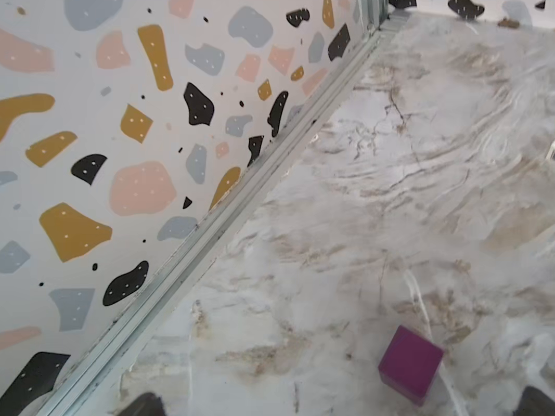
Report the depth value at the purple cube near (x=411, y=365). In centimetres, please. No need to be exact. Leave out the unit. 19
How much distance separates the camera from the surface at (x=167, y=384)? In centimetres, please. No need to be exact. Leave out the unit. 27
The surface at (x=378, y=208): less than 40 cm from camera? yes
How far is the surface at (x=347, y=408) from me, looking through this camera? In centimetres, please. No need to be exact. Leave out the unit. 22
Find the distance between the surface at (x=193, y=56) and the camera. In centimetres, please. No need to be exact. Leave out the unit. 35
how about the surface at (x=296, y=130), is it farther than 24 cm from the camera yes
